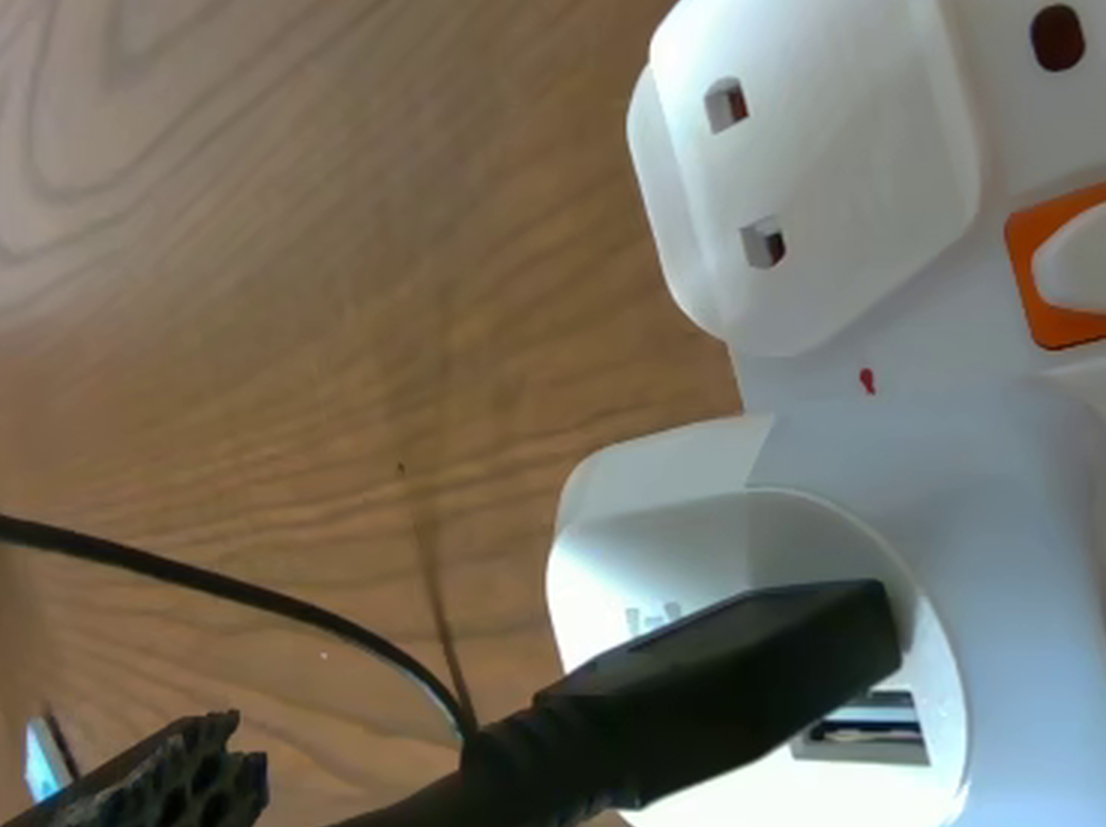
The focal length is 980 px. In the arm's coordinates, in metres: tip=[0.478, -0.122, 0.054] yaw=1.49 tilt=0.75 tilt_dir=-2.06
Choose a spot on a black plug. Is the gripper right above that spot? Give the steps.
Black plug: pixel (693, 699)
Spot straight below the gripper: (723, 747)
Offset right in the picture: about 0.017 m (measured parallel to the ground, though from here the point appears left of the landing spot)
Offset up in the picture: about 0.019 m
Picture right, in the arm's axes = (cos(yaw), sin(yaw)) = (cos(1.49), sin(1.49)) = (0.081, 0.997)
Picture up, in the arm's axes = (-sin(yaw), cos(yaw)) = (-0.997, 0.081)
Move = offset right * picture right + offset up * picture up = 0.017 * (0.081, 0.997) + 0.019 * (-0.997, 0.081) = (-0.018, 0.018) m
Goal = tip + move = (0.478, -0.122) + (-0.018, 0.018) = (0.460, -0.104) m
Length of the move = sqrt((-0.018)^2 + 0.018^2) = 0.025 m
Lined up (within 0.02 m)? 0.025 >= 0.02, so no
